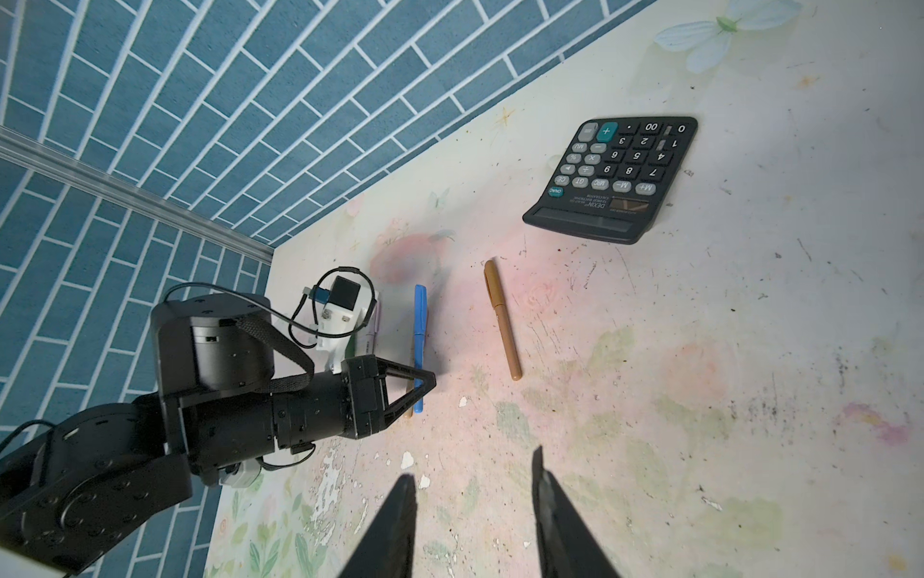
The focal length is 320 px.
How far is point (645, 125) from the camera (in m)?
0.325
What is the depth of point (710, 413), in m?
0.245
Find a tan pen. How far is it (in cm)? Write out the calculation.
Pixel: (495, 294)
Edge pixels: (487, 261), (518, 379)
Size in the image = √((518 − 487)² + (379 − 261)²) = 122 px
Real size ≈ 13.6 cm
Depth = focal length × real size / size in the image = 320 × 13.6 / 122 = 35.7 cm
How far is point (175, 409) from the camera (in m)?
0.212
